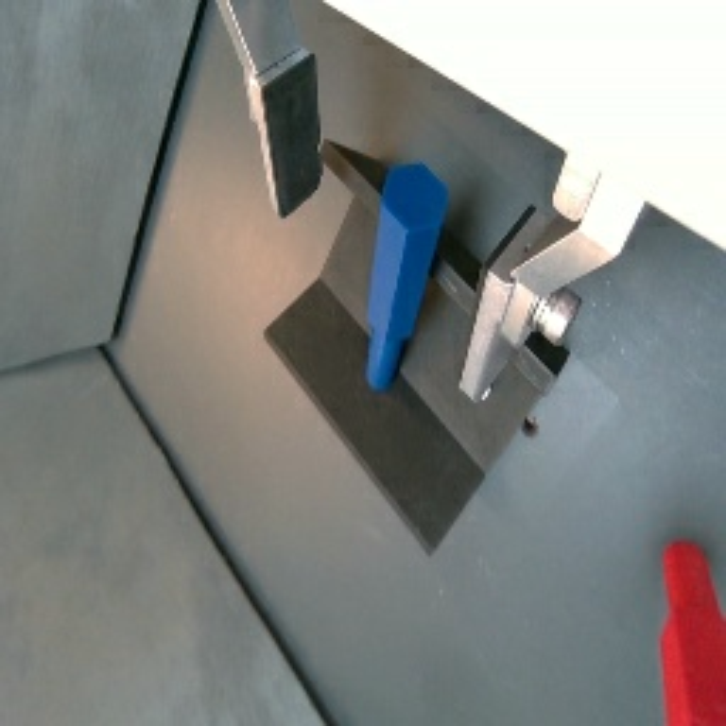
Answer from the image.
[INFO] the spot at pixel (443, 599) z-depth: 242mm.
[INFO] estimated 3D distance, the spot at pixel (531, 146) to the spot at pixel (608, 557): 142mm.
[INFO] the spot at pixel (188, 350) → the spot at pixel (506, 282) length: 275mm.
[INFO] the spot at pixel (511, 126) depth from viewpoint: 198mm.
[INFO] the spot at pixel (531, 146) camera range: 194mm.
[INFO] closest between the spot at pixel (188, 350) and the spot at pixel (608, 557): The spot at pixel (608, 557).
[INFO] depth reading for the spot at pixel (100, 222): 323mm.
